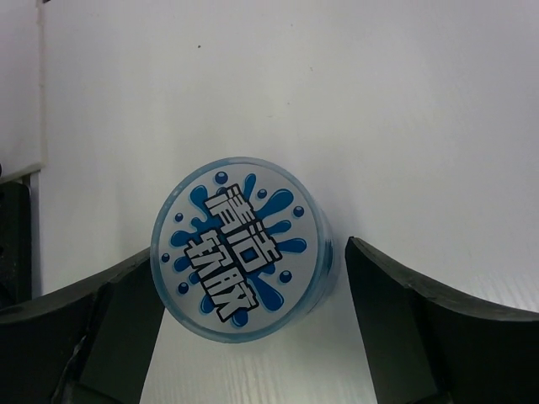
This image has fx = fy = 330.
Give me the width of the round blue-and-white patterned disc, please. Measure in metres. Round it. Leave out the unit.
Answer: 0.07
